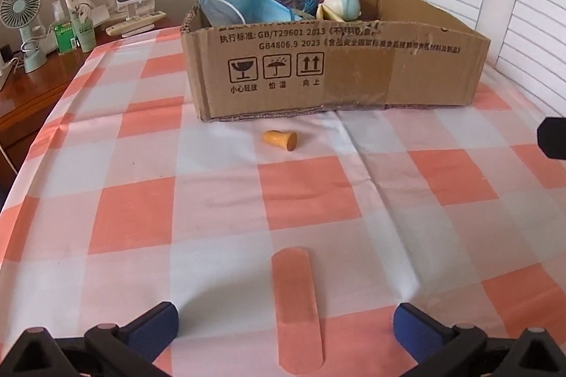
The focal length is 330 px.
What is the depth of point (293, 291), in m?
0.160
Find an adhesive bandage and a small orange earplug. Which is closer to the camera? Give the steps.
Adhesive bandage: at (298, 308), depth ≈ 15.4 cm
Small orange earplug: at (281, 140), depth ≈ 22.1 cm
Comparison: 15.4 < 22.1
Answer: adhesive bandage
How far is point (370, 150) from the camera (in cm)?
22.7
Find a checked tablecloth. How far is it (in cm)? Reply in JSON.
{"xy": [157, 214], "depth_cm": 19.1}
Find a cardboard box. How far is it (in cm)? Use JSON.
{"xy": [334, 72], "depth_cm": 22.6}
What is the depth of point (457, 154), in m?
0.231
